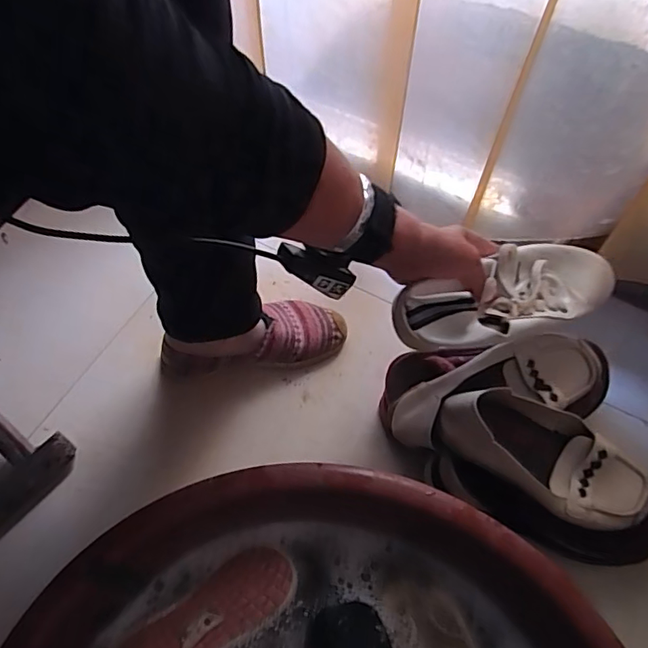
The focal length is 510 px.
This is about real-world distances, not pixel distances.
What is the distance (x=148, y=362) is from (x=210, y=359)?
12.2 cm

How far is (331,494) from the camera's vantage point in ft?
1.427

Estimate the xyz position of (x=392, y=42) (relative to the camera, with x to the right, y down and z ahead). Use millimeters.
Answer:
(68, -281, 582)

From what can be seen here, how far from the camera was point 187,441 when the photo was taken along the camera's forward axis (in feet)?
2.056

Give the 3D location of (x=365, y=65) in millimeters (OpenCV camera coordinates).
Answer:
(43, -274, 613)

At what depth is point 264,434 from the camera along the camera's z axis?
629 mm

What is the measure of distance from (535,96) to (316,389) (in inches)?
14.86

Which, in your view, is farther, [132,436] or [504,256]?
[132,436]

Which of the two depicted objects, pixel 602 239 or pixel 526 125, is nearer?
pixel 526 125

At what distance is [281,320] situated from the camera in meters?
0.637

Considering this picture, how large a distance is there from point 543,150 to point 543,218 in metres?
0.086

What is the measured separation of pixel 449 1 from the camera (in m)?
0.837

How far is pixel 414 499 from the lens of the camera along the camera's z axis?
0.421m

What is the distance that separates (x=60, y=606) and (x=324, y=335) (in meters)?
0.410

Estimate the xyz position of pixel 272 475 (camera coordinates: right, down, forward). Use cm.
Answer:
(-4.6, 13.5, 42.8)

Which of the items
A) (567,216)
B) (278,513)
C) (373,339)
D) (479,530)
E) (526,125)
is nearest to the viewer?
(479,530)

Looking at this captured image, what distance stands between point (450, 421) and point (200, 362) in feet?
0.985

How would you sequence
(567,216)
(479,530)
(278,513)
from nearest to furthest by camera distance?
(479,530), (278,513), (567,216)

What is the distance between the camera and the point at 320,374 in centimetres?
66.1

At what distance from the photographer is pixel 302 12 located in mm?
599

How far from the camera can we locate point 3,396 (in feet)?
2.018

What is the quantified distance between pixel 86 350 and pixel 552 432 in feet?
1.894

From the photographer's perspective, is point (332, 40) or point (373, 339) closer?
point (332, 40)
